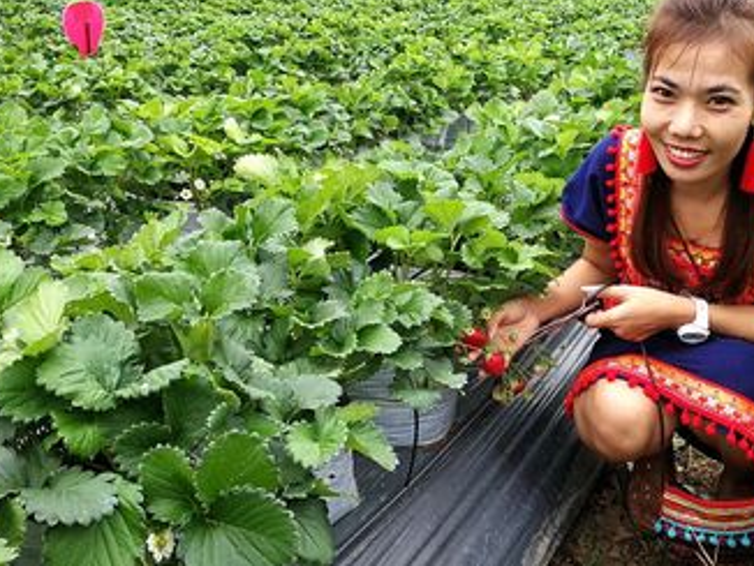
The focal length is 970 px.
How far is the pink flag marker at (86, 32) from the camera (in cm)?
506.2
